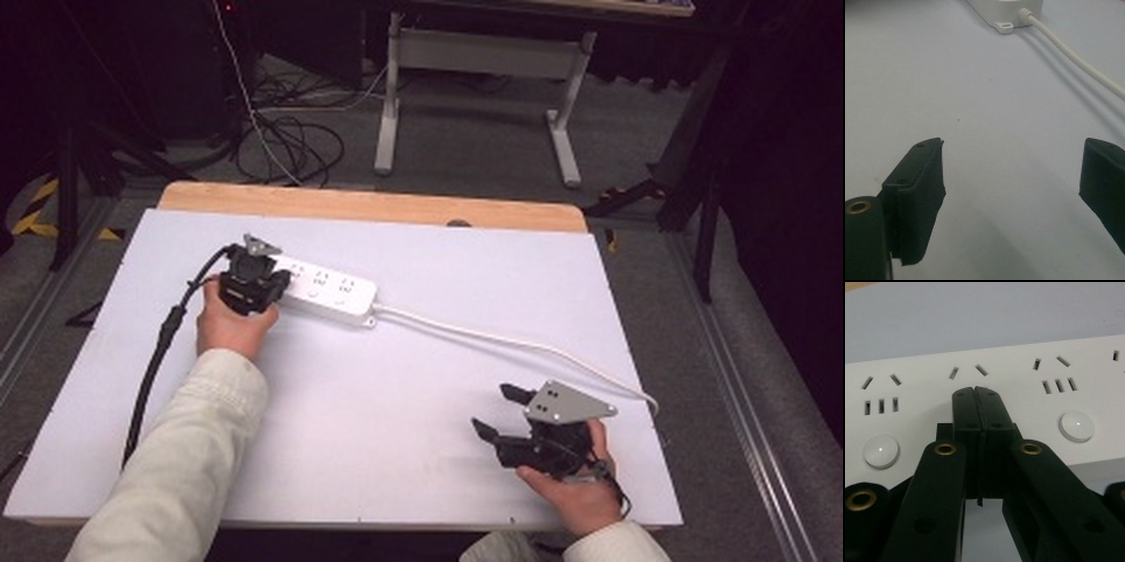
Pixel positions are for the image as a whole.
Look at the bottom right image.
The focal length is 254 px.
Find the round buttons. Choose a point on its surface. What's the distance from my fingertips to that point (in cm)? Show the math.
Where the fingertips would meet: at (967, 411), depth ≈ 10.8 cm
Round buttons: at (882, 451), depth ≈ 10.2 cm
Ahead = object depth - fingertip depth = 10.2 - 10.8 = -0.6 cm
Right of the fingertips ≈ -3.4 cm
Down from the fingertips ≈ 1.7 cm
Distance = √(ahead² + right² + down²) = √((-0.6)² + (-3.4)² + 1.7²) = 3.8 cm
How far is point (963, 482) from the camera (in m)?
0.065
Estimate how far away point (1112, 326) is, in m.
0.186
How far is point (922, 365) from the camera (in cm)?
12.6
